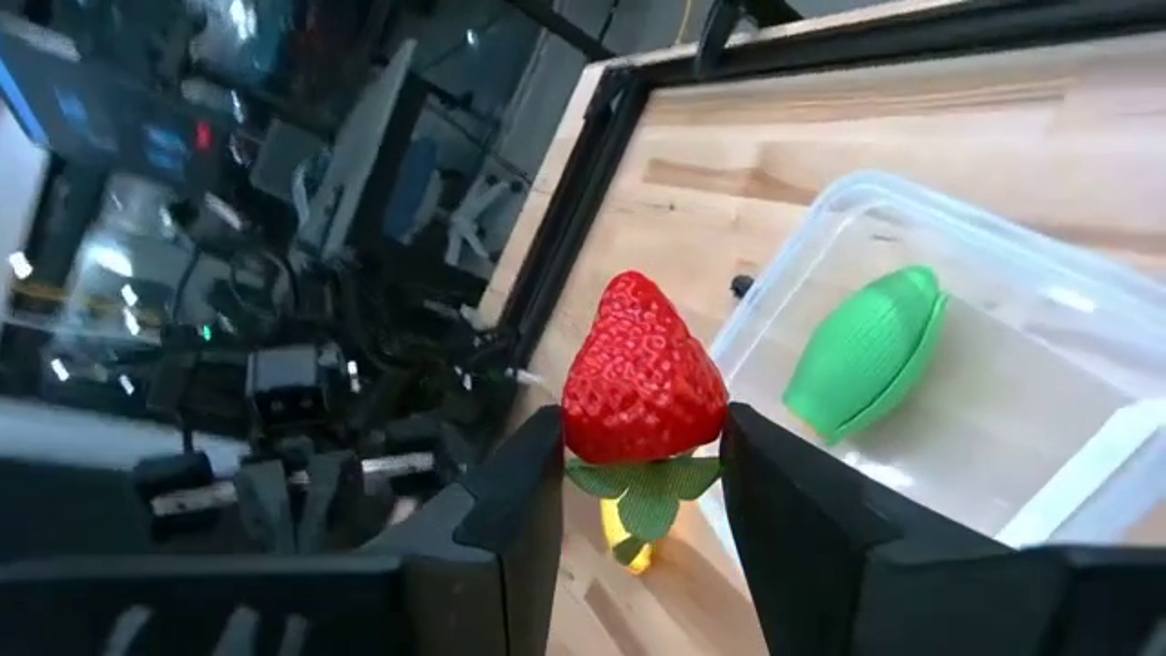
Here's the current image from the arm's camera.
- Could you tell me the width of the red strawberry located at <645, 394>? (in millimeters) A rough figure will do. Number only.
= 26
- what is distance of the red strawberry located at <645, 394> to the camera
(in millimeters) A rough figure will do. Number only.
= 99
